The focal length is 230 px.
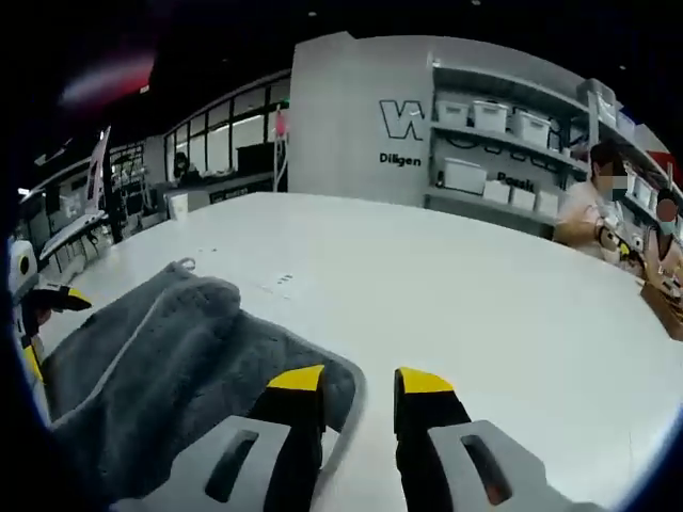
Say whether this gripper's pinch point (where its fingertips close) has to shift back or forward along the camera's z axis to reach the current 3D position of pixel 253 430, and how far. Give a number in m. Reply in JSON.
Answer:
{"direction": "back", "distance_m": 0.074}

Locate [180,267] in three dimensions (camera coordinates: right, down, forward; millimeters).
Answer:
(-289, 2, 295)

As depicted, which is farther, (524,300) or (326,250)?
(326,250)

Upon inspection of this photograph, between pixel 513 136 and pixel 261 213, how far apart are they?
1.941 meters

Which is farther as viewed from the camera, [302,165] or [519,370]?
[302,165]

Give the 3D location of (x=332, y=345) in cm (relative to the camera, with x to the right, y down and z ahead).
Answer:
(-2.2, 7.7, 21.0)

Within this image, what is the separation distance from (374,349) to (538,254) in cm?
55.1

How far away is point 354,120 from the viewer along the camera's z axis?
2.144 meters

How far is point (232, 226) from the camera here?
0.532 m

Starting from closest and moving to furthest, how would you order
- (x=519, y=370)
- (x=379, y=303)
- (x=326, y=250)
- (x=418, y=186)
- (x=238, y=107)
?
1. (x=519, y=370)
2. (x=379, y=303)
3. (x=326, y=250)
4. (x=418, y=186)
5. (x=238, y=107)

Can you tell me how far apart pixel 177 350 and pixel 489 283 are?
0.421 metres

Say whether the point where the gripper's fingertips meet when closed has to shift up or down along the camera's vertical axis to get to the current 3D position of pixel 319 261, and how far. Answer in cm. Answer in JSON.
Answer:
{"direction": "up", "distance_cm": 6.2}

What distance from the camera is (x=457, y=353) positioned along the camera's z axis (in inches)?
7.84

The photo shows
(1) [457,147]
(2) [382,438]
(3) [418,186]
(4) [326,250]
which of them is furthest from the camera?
(3) [418,186]

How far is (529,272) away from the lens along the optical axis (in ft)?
1.191

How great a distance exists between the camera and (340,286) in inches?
12.02

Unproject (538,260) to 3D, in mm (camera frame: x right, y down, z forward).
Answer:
(451, -12, 421)

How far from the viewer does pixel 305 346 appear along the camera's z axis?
19.8cm

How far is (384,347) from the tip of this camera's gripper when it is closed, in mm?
87

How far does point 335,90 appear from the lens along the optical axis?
2000mm

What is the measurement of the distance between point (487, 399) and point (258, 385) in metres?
0.191

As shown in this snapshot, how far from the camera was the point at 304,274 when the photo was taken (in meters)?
0.328

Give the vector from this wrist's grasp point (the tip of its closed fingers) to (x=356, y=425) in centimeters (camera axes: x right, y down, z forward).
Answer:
(-1.0, 6.1, 0.8)

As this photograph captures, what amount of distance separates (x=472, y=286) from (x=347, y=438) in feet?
0.923

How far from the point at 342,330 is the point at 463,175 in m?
1.950

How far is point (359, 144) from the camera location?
227.0 cm

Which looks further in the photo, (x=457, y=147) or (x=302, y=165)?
(x=302, y=165)
